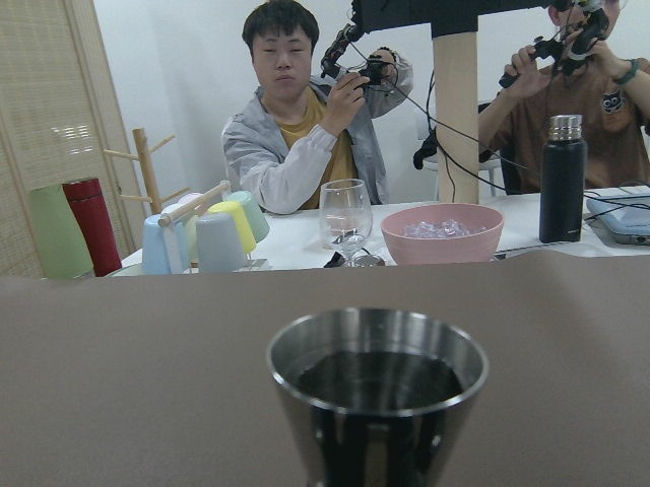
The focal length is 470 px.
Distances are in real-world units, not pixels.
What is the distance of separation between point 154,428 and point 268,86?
40.95 inches

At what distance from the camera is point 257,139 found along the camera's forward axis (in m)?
1.299

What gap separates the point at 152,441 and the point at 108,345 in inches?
7.32

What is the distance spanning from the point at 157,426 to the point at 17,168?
57.84 inches

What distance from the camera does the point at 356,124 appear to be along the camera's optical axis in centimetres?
127.1

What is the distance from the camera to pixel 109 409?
39.8 cm

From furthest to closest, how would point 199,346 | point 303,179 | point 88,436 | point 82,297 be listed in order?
point 303,179, point 82,297, point 199,346, point 88,436

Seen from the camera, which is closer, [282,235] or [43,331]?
[43,331]

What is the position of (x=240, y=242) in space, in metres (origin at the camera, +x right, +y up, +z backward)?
(-0.137, 0.005, -0.757)

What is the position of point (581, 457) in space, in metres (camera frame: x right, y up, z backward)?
(0.159, -0.131, -0.293)

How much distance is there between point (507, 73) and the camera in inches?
44.16

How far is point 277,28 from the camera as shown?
1.156m

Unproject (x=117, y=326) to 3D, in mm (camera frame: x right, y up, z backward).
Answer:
(-240, -92, -545)

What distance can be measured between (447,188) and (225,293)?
0.698m

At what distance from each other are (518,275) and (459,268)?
0.069 m

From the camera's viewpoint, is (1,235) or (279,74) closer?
(279,74)

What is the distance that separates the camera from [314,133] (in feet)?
3.836

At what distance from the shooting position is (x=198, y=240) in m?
0.700

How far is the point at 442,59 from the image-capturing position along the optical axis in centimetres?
104.2

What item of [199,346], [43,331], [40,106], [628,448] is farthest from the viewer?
[40,106]

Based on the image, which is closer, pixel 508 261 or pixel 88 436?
pixel 88 436

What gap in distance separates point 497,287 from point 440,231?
0.317 meters

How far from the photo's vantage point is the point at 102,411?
0.397m
